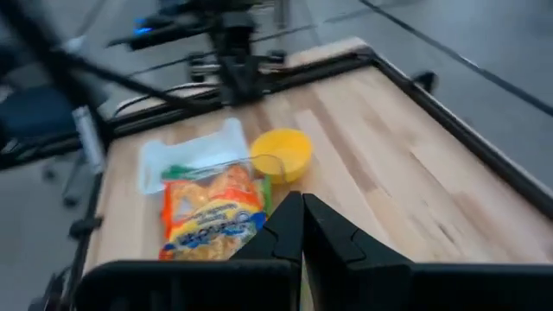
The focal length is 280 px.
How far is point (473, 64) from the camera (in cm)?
216.3
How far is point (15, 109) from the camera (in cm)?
158.3
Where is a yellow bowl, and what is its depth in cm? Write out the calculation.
Pixel: (281, 150)
Edges: (251, 156), (310, 156)
Size in pixels = 310 - 251 = 59 px
True size ≈ 11.1 cm
Depth = focal length · true size / size in pixels = 280 · 11.1 / 59 = 52.7 cm
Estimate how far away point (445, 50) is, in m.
2.358
